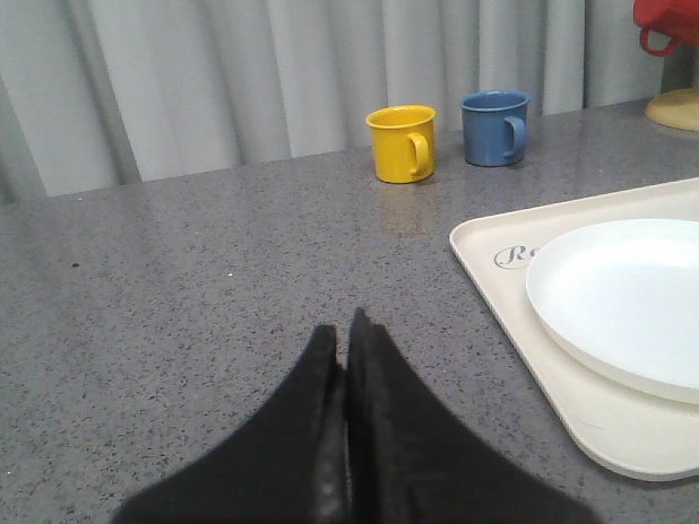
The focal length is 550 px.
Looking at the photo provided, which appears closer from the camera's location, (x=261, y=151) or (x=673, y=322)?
(x=673, y=322)

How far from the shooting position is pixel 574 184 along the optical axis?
550mm

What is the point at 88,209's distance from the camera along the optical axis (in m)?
0.668

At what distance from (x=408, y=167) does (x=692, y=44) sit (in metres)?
0.346

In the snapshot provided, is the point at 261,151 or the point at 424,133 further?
the point at 261,151

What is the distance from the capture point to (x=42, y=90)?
0.663 meters

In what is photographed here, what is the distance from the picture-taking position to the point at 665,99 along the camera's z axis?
0.697 meters

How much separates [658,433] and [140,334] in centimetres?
34.3

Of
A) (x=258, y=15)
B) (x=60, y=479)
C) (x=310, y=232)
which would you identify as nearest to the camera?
(x=60, y=479)

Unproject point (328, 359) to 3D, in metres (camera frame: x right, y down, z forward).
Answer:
(-0.004, 0.018, 0.105)

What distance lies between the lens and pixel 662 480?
0.260 meters

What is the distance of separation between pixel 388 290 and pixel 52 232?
0.410 metres

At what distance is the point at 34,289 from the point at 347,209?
0.300 m

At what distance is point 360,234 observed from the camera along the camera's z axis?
1.697ft

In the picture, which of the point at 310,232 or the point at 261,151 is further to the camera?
the point at 261,151

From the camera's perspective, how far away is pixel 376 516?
75 millimetres

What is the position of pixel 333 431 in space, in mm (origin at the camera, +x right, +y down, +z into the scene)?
(-3, 26, 87)

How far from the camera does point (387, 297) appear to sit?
42.2 cm

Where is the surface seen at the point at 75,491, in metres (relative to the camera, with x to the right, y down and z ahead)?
(-0.147, 0.123, 0.305)

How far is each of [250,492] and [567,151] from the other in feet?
2.087

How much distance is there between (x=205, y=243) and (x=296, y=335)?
0.194 metres

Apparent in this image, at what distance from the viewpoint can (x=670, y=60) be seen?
2.508ft

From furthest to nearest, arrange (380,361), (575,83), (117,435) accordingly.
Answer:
(575,83) → (117,435) → (380,361)
